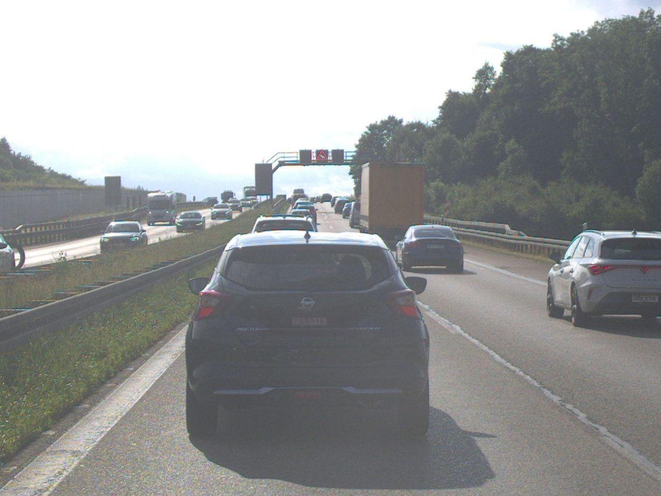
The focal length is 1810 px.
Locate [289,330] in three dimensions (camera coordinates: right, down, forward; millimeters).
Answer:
(-279, 555, 12294)

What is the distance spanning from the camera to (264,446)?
494 inches

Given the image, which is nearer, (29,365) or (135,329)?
(29,365)

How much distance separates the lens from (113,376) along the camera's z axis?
17045 millimetres

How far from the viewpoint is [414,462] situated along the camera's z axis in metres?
11.8

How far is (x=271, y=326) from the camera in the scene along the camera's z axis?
12302 mm

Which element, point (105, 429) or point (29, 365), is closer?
point (105, 429)

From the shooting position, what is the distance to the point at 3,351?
1429cm

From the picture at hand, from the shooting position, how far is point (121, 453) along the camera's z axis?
39.9 ft

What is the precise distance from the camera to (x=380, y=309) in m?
12.4

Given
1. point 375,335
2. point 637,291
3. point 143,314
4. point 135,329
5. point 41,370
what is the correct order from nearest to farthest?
point 375,335 → point 41,370 → point 135,329 → point 143,314 → point 637,291

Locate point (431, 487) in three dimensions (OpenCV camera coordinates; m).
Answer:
(0.59, 1.40, 10.65)

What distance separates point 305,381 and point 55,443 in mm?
1842

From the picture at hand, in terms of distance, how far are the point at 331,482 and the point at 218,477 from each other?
2.41ft

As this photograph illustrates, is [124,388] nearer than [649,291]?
Yes

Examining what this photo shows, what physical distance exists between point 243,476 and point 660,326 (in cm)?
1720

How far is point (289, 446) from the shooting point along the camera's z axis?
41.1 ft

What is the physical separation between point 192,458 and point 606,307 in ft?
49.5

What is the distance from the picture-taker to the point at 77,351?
15.8 metres

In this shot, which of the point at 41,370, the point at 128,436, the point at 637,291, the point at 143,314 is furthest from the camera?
the point at 637,291

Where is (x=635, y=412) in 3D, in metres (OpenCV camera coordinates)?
(2.52, 1.35, 14.93)

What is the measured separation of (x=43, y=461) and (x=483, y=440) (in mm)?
3251

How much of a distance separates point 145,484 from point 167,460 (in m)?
1.12
